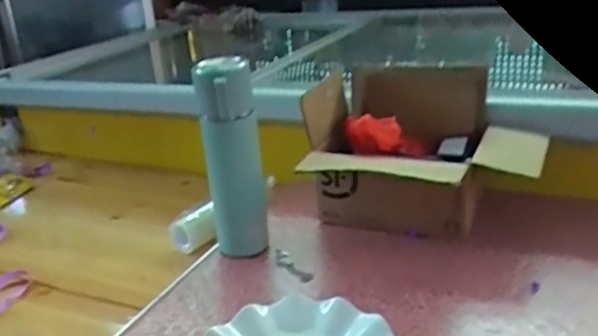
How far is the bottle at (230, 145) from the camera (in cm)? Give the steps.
Endpoints: (218, 57), (246, 257)
Real size ≈ 24.2 cm
Size in pixels = √((246 - 218)² + (257 - 57)²) = 202 px
Focal length ≈ 590 px
Depth = focal length × real size / size in pixels = 590 × 24.2 / 202 = 70.7 cm
